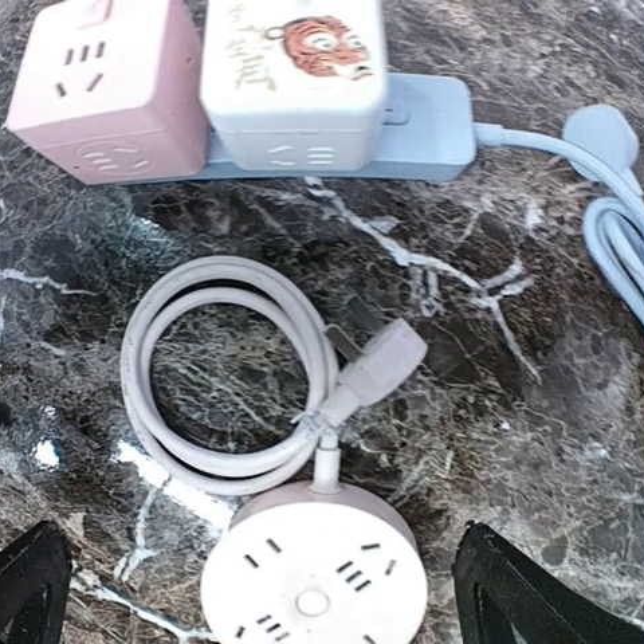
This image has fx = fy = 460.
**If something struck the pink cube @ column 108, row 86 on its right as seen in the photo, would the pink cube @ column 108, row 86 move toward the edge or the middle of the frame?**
the edge

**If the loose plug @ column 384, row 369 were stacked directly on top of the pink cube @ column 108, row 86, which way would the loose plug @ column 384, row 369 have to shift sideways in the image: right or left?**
left

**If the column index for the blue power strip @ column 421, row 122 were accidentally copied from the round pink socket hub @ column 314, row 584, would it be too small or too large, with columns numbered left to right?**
too small

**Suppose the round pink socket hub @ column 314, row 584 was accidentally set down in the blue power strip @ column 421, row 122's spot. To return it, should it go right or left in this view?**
left

